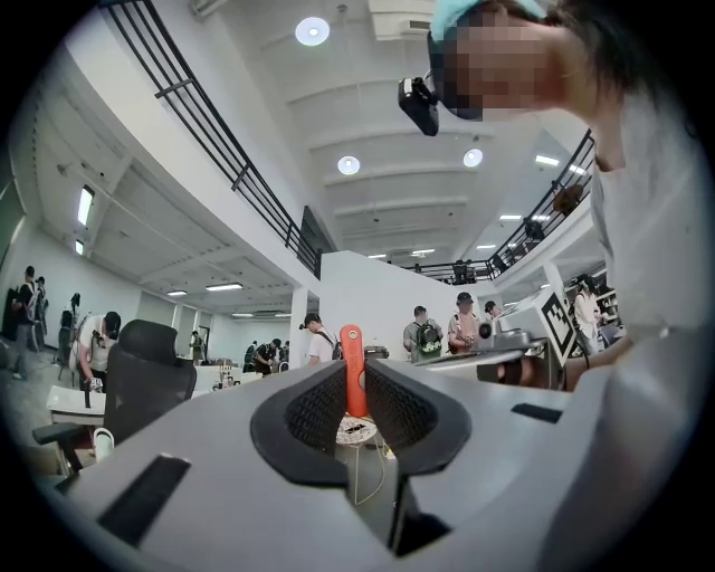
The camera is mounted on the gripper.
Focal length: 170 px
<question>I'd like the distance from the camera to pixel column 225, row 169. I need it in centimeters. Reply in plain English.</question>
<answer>Relative to the camera, pixel column 225, row 169 sits at a depth of 161.3 centimeters.</answer>
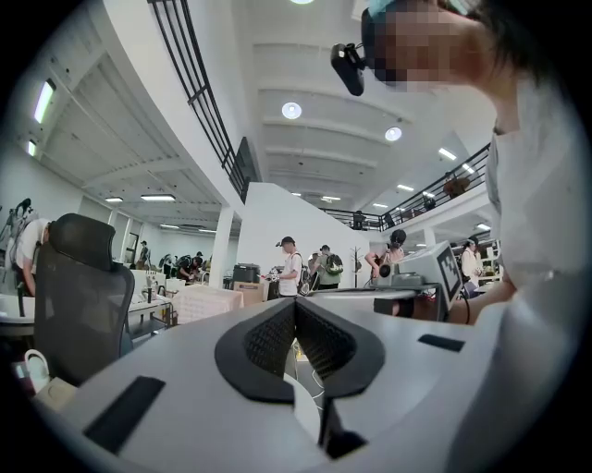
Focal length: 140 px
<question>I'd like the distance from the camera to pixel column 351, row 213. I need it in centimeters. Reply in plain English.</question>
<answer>Relative to the camera, pixel column 351, row 213 sits at a depth of 665.1 centimeters.</answer>
